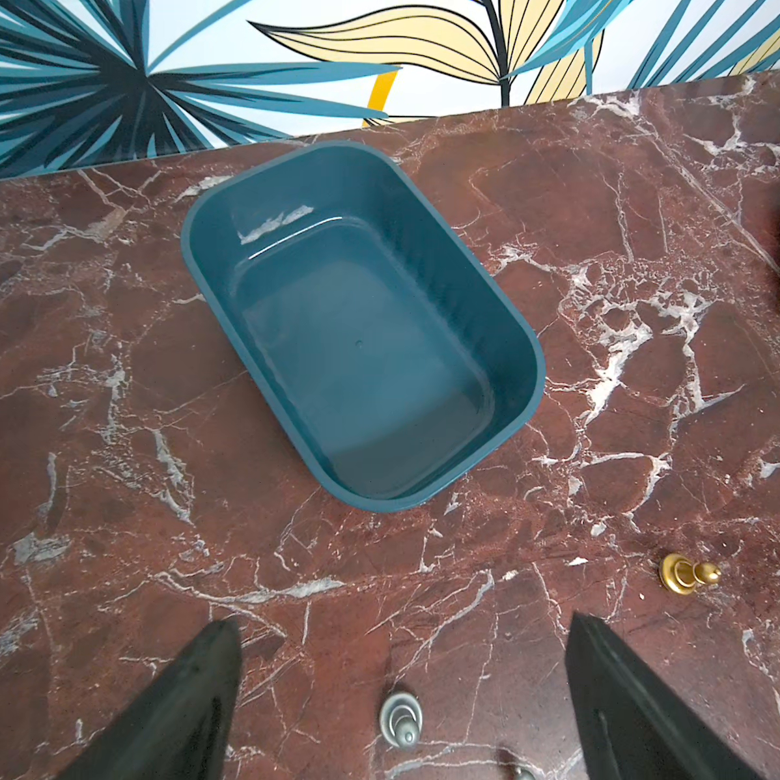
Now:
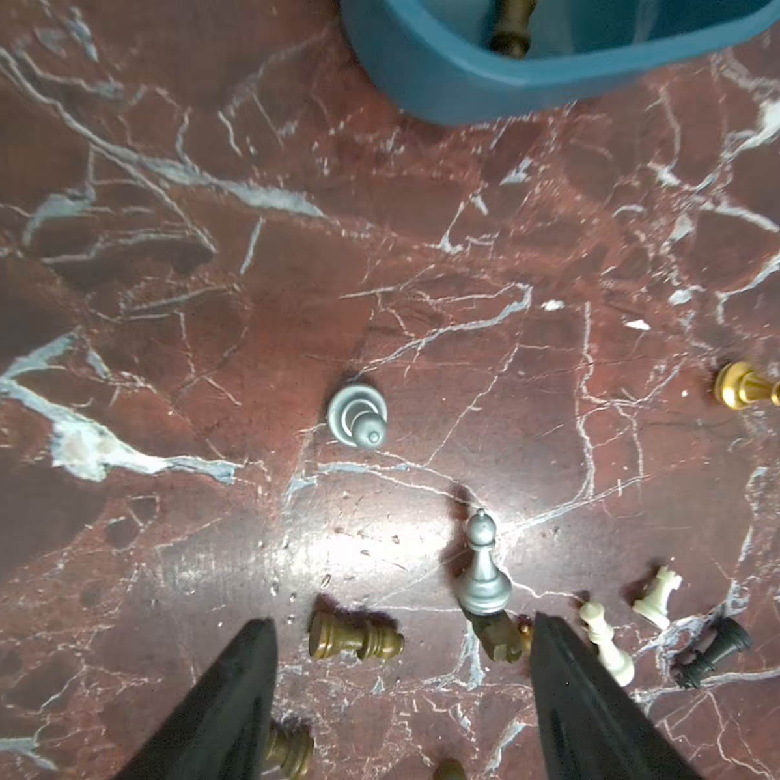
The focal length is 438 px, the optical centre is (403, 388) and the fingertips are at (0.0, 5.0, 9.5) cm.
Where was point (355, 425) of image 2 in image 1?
[397, 730]
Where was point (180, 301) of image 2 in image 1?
[270, 679]
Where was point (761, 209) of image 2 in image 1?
[622, 448]
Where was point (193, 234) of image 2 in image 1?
[271, 631]
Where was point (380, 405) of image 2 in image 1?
[413, 704]
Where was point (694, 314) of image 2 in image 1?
[615, 536]
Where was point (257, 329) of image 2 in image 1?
[320, 678]
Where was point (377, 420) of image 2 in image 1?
[409, 721]
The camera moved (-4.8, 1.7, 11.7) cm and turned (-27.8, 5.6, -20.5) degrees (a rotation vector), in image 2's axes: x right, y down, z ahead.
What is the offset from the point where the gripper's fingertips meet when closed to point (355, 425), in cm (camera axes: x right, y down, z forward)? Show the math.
Match in image 1: (397, 730)
Lens distortion: small, but non-square pixels can throw off triangulation
Estimated depth ≈ 17.9 cm
Right of the camera = (x - centre x) · depth / focal length = (355 - 403) · 17.9 / 438 = -2.0 cm
Down from the camera = (y - centre y) · depth / focal length = (425 - 388) · 17.9 / 438 = 1.5 cm
Offset = (right, down, depth) - fingertips = (-2.0, 1.5, 17.9) - (0.0, 5.0, 9.5) = (-2.0, -3.5, 8.4) cm
If I closed now, would that point be between the fingertips? no
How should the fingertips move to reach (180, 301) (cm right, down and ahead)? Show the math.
Match in image 1: (270, 679)
Lens distortion: small, but non-square pixels can throw off triangulation
Estimated depth ≈ 16.6 cm
Right of the camera ≈ -8.5 cm
Down from the camera ≈ -3.1 cm
Offset = (right, down, depth) - fingertips = (-8.5, -3.1, 16.6) - (0.0, 5.0, 9.5) = (-8.5, -8.1, 7.1) cm
If I closed now, would that point be between the fingertips? no
